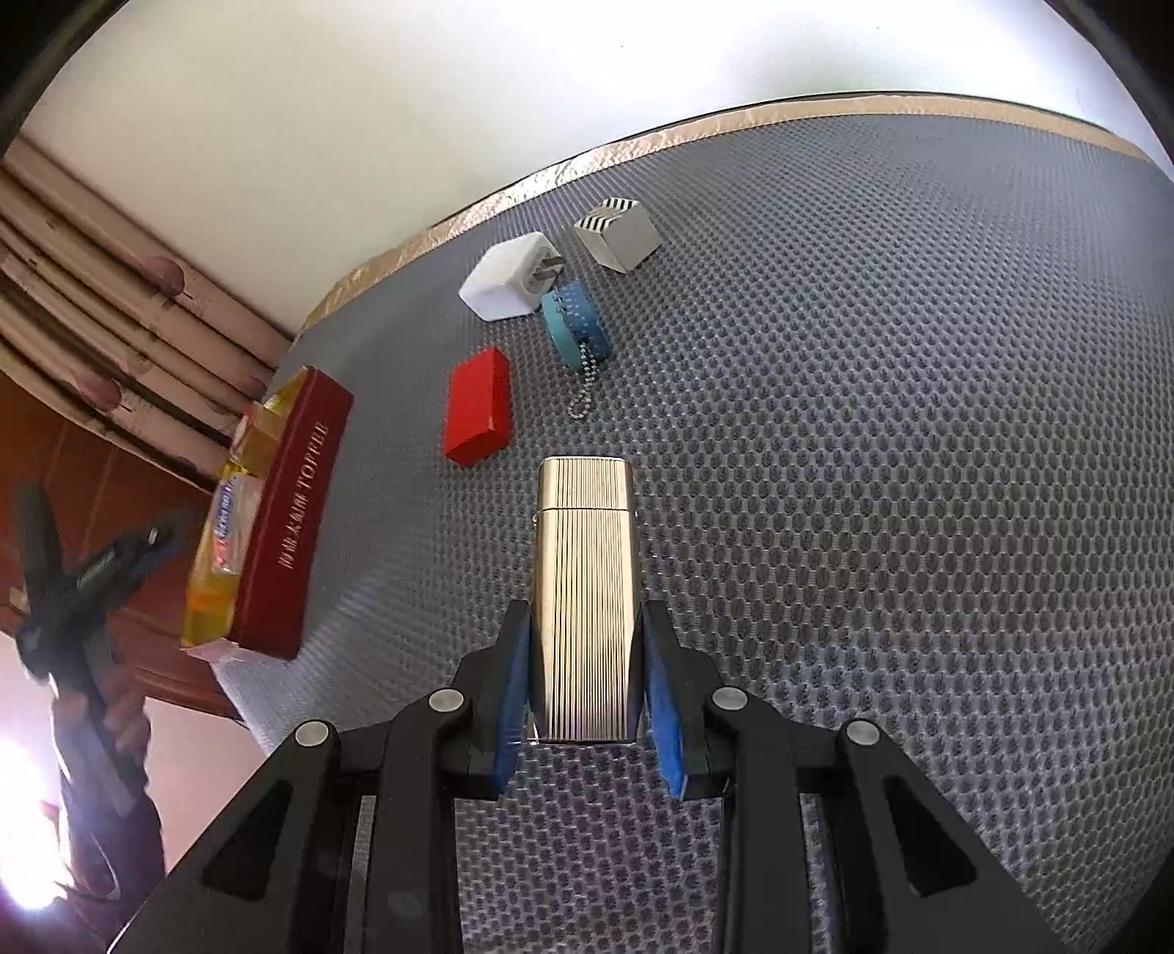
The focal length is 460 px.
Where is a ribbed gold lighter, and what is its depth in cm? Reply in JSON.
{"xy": [583, 588], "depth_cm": 11.3}
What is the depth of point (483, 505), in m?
0.233
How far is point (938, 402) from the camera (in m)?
0.152
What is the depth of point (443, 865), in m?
0.044
